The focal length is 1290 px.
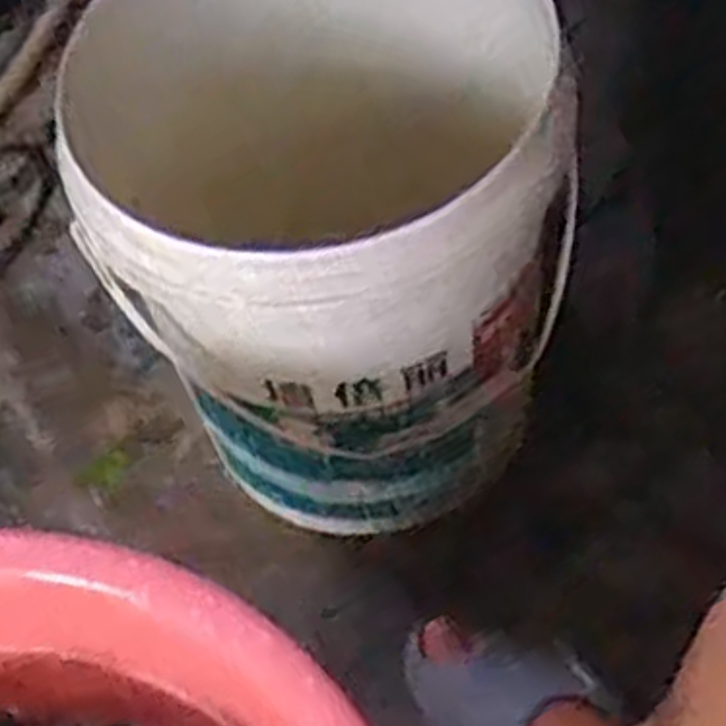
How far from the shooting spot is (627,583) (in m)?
1.033

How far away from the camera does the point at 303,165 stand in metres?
0.866

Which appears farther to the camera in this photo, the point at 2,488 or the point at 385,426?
the point at 2,488

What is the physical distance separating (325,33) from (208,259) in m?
0.198

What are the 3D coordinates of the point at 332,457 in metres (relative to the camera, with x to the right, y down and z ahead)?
(-0.021, 0.065, 0.887)

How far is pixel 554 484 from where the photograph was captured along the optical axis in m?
1.047

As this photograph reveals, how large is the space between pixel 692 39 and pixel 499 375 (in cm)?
63.0

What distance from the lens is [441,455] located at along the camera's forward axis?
908 mm

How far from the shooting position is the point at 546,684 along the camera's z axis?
855mm

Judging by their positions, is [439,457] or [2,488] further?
[2,488]

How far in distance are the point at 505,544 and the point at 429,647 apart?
5.95 inches

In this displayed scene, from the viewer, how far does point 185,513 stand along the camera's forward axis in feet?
3.325

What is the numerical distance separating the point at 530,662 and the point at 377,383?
0.725ft

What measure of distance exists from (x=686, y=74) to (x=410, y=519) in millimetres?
635

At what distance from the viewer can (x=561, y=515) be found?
104.1 cm

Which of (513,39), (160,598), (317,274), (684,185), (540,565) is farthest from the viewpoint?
(684,185)

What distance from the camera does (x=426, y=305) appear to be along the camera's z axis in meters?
0.754

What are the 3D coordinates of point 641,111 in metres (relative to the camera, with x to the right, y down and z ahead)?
(0.292, -0.262, 1.392)

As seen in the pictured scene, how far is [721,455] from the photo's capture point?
106.9 centimetres

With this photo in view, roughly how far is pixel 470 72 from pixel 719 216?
62.6 cm

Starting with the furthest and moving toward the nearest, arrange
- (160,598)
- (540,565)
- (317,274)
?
(540,565) → (317,274) → (160,598)

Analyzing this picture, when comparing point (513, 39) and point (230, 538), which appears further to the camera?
point (230, 538)

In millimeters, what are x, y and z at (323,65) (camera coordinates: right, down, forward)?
(-26, -189, 841)
